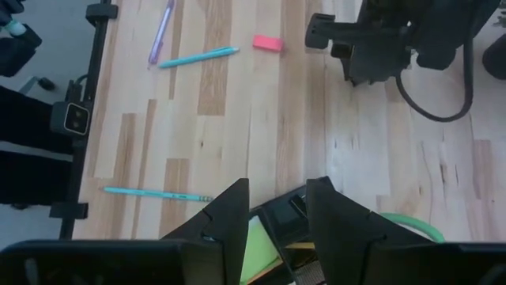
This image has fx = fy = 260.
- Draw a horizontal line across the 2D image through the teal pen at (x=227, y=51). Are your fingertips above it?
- no
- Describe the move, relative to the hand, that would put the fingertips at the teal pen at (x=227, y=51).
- 5.7 cm to the left; 5.0 cm up; 37.6 cm forward
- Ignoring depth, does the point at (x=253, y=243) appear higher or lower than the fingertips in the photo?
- lower
